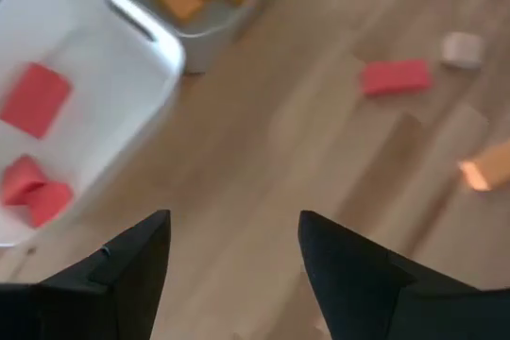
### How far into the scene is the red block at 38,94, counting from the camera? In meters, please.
0.280 meters.

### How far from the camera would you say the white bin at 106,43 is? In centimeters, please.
Around 30.7 centimeters.

